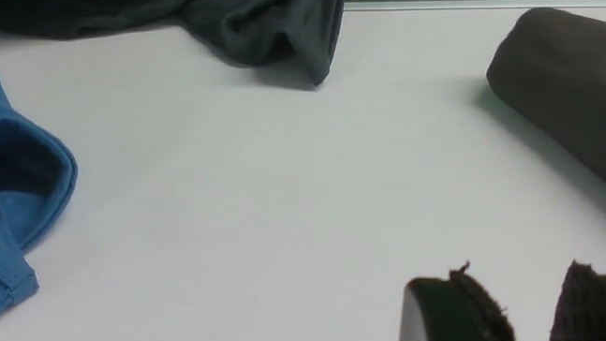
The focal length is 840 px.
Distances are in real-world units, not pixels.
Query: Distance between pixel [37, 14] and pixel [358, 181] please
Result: They're about 23.3 cm apart.
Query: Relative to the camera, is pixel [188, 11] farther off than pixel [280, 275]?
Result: yes
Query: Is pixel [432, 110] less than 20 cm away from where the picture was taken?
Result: no
